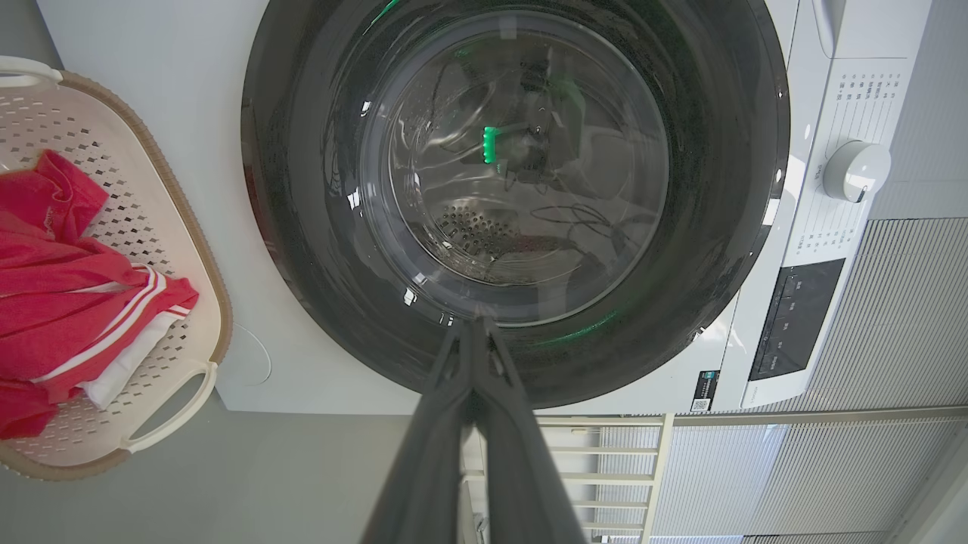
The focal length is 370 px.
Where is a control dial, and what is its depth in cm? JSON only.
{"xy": [858, 167], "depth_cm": 28.0}
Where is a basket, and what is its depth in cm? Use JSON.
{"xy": [82, 125], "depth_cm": 28.8}
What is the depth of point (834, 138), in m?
0.28
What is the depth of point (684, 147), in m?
0.29
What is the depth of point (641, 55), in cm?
27.5
